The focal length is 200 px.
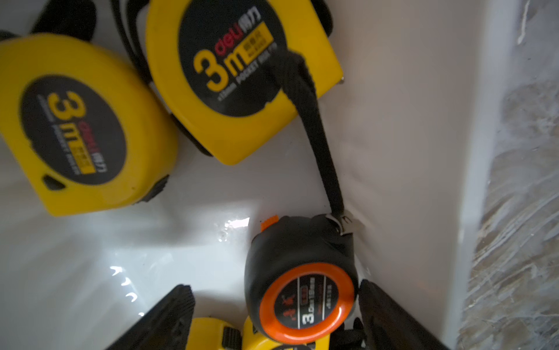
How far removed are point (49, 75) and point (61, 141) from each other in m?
0.02

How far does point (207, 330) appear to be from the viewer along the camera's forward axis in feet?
0.38

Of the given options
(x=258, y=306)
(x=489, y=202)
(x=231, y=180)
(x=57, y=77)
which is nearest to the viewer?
(x=57, y=77)

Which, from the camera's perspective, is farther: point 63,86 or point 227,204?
point 227,204

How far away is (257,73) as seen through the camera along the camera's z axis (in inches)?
2.53

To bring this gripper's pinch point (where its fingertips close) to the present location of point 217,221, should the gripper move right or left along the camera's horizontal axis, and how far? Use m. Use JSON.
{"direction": "left", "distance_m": 0.033}

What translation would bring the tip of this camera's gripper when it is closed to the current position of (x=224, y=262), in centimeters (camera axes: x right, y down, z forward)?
(-3.2, -0.5, 2.5)

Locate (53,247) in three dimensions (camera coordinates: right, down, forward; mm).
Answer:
(-105, 29, 93)

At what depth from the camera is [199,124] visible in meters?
0.07

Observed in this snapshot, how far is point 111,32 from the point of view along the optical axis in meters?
0.08

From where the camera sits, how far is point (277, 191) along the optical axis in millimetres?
107

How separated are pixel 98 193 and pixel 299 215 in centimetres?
9.1

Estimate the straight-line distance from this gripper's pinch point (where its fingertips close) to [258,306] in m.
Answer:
0.01

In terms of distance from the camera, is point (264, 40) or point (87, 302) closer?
point (264, 40)

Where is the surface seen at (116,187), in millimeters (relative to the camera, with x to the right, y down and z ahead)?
(-60, 2, 73)

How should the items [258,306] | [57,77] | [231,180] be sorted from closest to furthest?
1. [57,77]
2. [258,306]
3. [231,180]

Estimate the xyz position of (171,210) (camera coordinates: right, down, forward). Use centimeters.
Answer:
(-5.6, 1.4, 10.6)

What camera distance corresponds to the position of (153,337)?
0.07 m

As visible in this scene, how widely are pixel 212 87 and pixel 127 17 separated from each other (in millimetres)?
46

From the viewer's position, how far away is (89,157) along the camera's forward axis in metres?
0.07

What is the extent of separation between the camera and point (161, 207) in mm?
105

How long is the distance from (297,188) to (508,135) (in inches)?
4.74

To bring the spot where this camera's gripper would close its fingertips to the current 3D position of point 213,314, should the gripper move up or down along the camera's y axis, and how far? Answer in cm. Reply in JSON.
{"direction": "down", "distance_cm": 3.3}

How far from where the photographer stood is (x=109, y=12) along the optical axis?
7.3 centimetres

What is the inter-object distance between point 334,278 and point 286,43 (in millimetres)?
85

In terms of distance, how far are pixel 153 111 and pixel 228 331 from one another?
0.12m

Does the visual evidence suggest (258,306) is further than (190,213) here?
No
